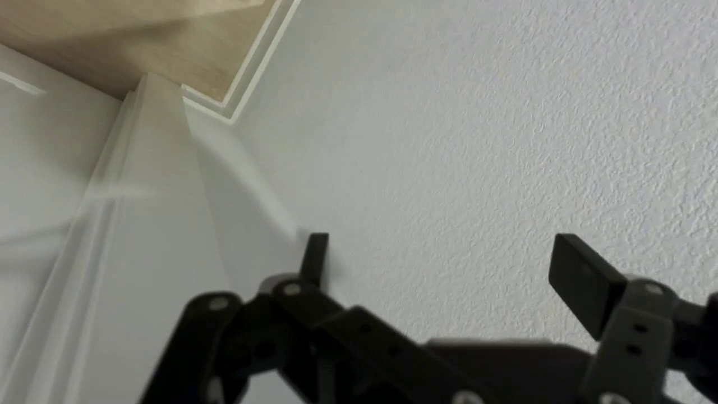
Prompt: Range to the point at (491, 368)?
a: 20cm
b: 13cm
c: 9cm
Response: c

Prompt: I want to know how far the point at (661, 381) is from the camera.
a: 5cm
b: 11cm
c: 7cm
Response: c

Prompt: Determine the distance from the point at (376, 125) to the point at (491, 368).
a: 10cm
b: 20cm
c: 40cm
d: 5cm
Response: c

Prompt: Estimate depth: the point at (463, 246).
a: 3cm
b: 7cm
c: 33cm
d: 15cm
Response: c

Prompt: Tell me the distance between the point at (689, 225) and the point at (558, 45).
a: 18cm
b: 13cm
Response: a

